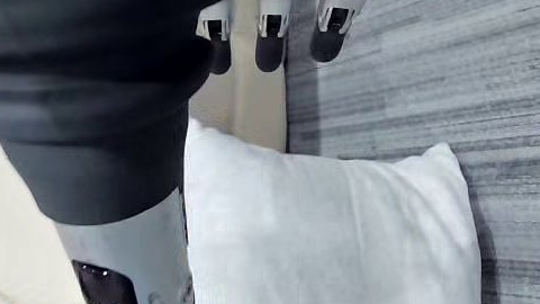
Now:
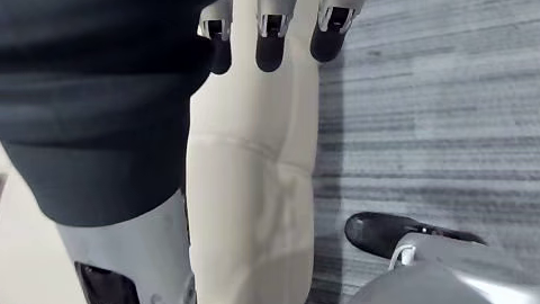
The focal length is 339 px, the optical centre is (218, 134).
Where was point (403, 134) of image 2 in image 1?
[374, 114]
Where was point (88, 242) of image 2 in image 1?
on the gripper
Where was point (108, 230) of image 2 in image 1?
on the gripper
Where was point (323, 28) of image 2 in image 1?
on the gripper
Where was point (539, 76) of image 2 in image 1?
[510, 32]
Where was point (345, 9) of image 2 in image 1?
on the gripper
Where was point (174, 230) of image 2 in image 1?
on the gripper
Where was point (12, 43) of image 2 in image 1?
on the gripper
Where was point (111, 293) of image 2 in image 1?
on the gripper
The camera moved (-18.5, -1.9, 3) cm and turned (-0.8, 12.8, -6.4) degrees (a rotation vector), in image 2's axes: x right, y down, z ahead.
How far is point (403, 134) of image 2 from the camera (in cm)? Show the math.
Same point in image 1: (374, 114)
Lens distortion: small
Without the rotation = (374, 114) rotated by (0.8, -12.8, 6.4) degrees = (291, 123)
Disparity in x = 291 - 403 = -112 px
Pixels from centre = 291 - 218 = 73 px
Depth = (focal length * move right - pixels from centre * move ahead) / disparity = (339 * (-18.5) - 73 * 3) / (-112) = (-6271.5 - 219) / (-112) = -6490.5 / (-112) = 58.0 cm
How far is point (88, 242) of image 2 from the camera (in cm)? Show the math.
Same point in image 1: it moves with the camera, so can't triangulate
Depth by eye: about 6.7 cm
